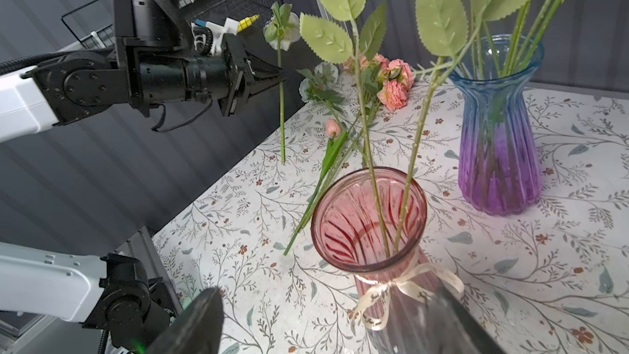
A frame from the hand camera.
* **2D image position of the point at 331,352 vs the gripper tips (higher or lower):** Lower.
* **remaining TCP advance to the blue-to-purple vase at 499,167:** 26.0 centimetres.
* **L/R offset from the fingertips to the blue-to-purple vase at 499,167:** Right by 22.4 centimetres.
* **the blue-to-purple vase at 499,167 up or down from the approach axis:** Down.
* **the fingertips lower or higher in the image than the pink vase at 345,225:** Lower.
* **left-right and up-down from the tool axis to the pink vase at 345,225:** Right by 2.2 centimetres; down by 11.8 centimetres.
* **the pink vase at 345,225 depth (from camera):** 29.0 centimetres.
